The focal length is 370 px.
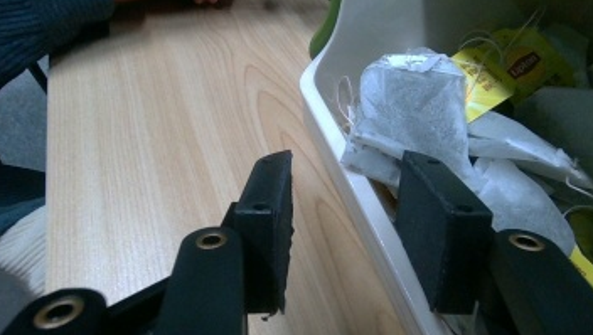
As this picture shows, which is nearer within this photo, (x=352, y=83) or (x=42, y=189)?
(x=352, y=83)

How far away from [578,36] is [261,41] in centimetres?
19.4

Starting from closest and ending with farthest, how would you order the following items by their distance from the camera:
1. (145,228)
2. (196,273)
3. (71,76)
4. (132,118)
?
(196,273)
(145,228)
(132,118)
(71,76)

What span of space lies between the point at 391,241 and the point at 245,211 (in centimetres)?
3.6

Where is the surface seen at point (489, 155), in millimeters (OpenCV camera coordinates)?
(62, -4, 114)

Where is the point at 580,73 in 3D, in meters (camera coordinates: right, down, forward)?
(0.110, -0.037, 0.137)

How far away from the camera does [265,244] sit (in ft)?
0.244

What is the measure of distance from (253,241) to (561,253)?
0.057 metres

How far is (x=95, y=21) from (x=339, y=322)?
9.94 inches

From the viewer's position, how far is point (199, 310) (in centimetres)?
5.4

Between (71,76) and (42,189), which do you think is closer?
(71,76)

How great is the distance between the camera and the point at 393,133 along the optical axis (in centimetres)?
11.6

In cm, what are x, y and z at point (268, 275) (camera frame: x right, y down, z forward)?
(-0.6, 2.2, 7.6)

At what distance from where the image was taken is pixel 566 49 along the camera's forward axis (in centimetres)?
14.2

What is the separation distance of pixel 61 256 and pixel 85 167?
0.052m

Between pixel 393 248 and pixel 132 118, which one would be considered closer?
pixel 393 248

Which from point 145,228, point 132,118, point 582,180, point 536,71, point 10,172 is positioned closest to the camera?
point 582,180

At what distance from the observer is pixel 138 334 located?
64mm

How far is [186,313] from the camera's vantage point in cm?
5.4

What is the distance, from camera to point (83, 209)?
0.599 feet

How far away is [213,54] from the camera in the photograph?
26.2 centimetres

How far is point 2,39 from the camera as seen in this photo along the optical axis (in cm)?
22.8

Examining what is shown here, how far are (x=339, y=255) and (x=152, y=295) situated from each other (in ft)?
0.359
